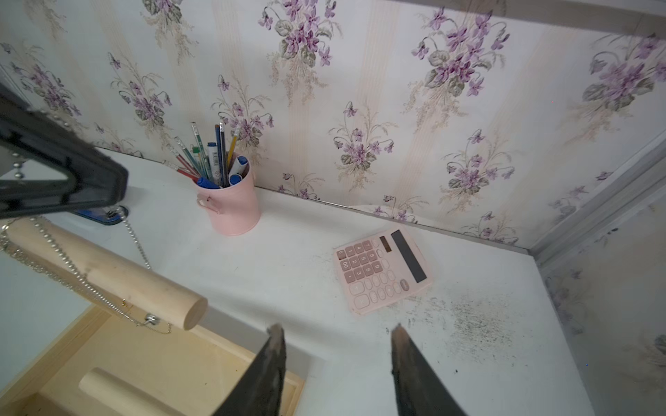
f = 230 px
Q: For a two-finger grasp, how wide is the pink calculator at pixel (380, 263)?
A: 15 cm
